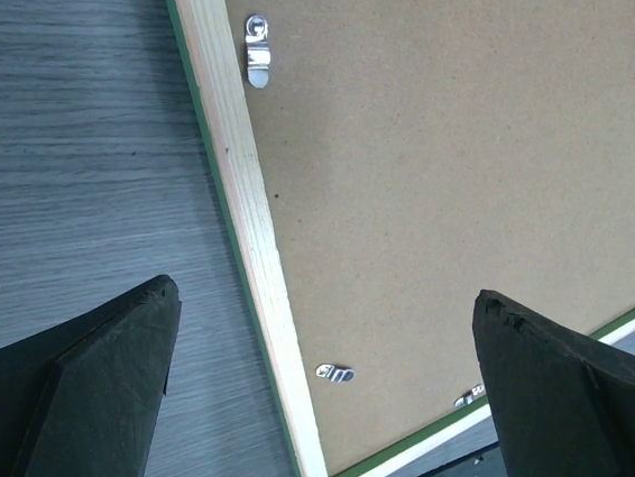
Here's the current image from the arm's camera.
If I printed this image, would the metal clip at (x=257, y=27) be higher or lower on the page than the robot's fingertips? higher
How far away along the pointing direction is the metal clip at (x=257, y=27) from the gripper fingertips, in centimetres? 8.6 cm
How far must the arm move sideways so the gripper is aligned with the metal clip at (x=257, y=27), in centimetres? left by 2.6 cm
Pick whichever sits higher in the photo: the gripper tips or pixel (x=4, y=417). the gripper tips
